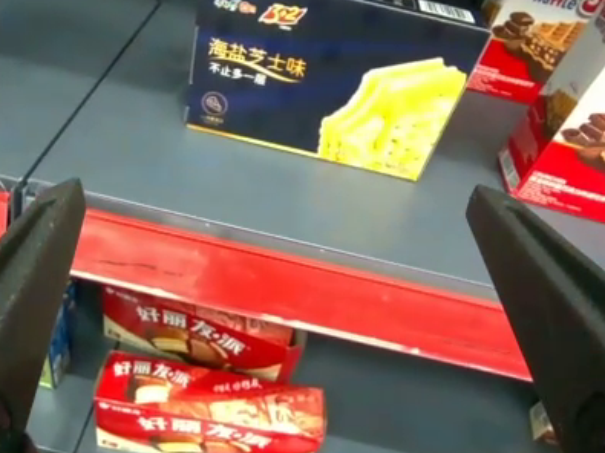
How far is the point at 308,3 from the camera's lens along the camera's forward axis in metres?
0.282

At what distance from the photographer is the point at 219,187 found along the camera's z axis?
0.301m

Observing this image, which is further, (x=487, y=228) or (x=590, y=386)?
(x=487, y=228)

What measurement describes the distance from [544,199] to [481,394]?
484mm

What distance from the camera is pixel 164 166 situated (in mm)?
301

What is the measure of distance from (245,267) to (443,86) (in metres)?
0.166

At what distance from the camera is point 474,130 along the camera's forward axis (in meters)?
0.428

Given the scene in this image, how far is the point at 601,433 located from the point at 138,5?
0.462 meters

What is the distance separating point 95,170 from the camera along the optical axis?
0.929ft

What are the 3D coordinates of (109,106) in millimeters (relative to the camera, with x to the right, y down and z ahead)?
(-132, -82, 326)

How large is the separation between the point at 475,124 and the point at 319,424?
1.132 ft

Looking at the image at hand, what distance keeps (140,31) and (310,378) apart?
19.78 inches

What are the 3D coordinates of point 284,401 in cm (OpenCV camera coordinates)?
(-2.2, 19.2, 55.2)

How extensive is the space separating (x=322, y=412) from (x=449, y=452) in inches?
9.43

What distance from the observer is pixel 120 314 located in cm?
62.6

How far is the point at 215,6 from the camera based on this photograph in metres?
0.280

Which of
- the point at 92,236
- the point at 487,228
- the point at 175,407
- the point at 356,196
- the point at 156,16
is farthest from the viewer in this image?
the point at 175,407

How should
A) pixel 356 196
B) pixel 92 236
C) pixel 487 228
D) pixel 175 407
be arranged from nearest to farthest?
pixel 487 228
pixel 92 236
pixel 356 196
pixel 175 407

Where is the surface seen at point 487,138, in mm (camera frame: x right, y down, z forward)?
(150, -72, 426)

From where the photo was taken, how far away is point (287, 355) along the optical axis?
2.028 feet

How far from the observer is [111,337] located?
0.659m

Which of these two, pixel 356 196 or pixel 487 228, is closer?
pixel 487 228

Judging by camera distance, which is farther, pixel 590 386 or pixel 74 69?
pixel 74 69
